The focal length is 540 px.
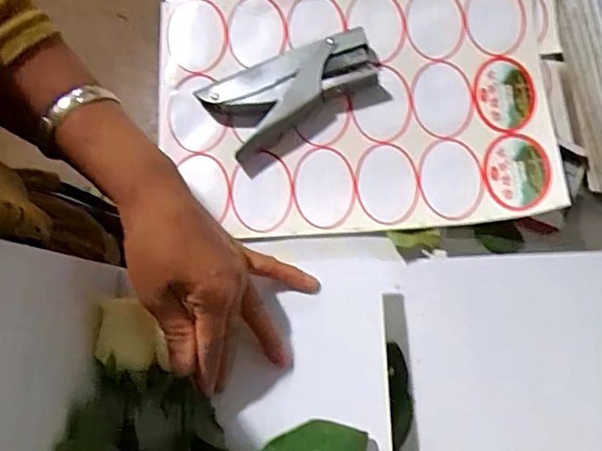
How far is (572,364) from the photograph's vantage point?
41.4 centimetres

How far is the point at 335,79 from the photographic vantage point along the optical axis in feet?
1.49

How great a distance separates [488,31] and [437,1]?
53 mm

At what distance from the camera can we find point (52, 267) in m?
0.38

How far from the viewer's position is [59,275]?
0.38 metres

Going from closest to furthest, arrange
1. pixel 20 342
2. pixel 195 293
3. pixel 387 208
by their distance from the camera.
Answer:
pixel 195 293 → pixel 20 342 → pixel 387 208

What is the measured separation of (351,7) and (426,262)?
237 mm

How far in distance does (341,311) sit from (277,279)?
5.7 cm

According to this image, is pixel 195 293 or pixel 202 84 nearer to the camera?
pixel 195 293

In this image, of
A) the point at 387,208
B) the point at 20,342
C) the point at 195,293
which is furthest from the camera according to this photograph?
the point at 387,208

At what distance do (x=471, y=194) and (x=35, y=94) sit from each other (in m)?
0.32

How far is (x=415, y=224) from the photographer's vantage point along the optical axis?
1.463 ft

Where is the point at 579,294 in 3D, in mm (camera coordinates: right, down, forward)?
(221, 55, 418)

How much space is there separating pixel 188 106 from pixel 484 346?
1.056ft

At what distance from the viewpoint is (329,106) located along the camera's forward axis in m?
0.47

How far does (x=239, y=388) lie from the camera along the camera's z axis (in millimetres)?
386

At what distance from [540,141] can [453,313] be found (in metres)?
0.16

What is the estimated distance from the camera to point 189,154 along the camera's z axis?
475 mm

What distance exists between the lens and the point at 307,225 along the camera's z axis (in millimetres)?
455

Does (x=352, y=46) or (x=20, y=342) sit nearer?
(x=20, y=342)

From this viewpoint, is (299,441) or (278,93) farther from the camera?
(278,93)

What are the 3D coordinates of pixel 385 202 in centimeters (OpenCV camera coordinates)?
(7.1, -1.9, 45.1)

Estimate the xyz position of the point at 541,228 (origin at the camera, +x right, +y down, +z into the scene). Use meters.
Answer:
(0.199, 0.003, 0.437)
